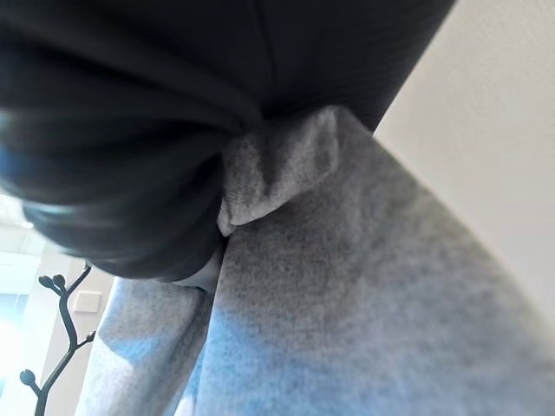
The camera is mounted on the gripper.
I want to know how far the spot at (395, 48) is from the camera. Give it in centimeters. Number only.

6.9

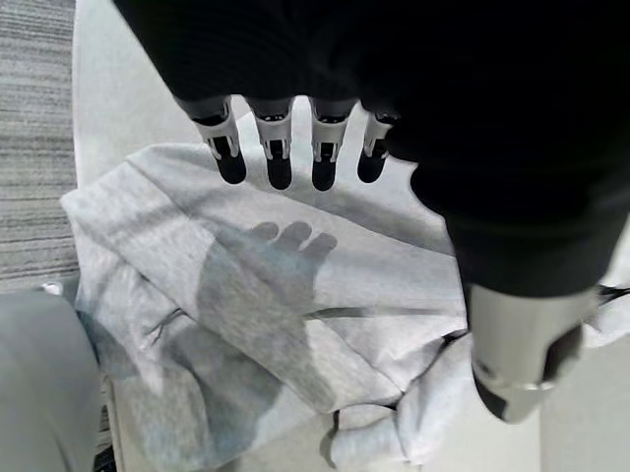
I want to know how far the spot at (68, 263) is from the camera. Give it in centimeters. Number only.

51.7

